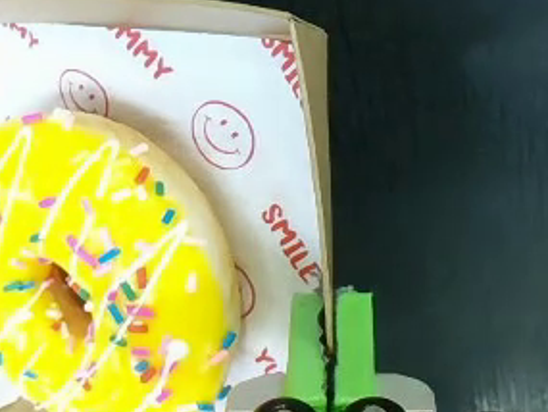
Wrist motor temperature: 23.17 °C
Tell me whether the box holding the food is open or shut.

The box is open.

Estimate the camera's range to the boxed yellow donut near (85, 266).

16.3 centimetres

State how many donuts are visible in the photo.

There is one donut visible.

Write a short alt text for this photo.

A yellow-iced donut with colourful sprinkles sits in a paper-lined box beside a green-tipped gripper.

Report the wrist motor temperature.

23.17 °C

